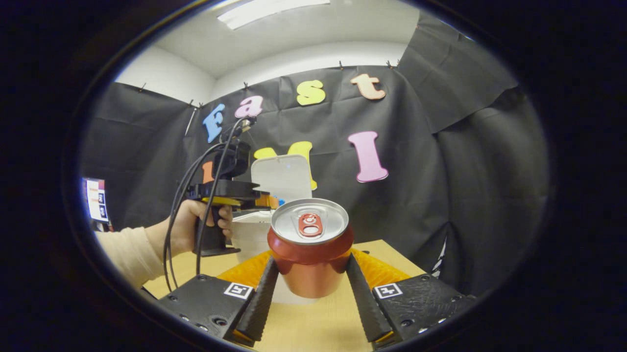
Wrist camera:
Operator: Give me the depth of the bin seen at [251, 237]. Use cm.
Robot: It's about 28.2 centimeters away.
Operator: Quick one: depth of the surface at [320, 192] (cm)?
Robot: 78.7 centimeters.
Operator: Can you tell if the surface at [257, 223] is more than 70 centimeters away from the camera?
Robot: no
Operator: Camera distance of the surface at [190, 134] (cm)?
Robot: Somewhere near 96.4 centimeters.
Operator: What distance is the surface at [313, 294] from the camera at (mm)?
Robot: The depth is 111 millimeters.
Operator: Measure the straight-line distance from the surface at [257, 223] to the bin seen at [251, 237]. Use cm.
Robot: Approximately 4.3 centimeters.
